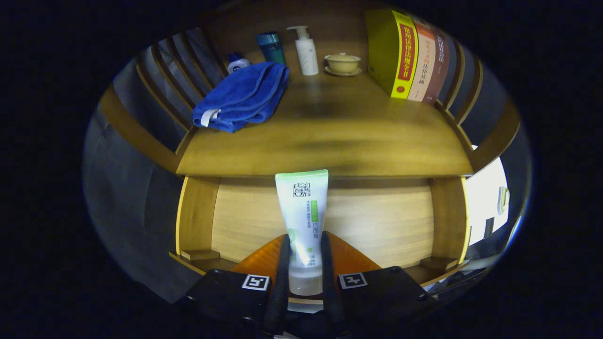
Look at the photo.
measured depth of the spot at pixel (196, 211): 25 cm.
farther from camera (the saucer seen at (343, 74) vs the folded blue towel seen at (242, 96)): The saucer.
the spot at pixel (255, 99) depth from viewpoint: 21 cm.
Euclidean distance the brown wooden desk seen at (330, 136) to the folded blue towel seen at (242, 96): 16 cm.
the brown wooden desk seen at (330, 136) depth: 22 cm.
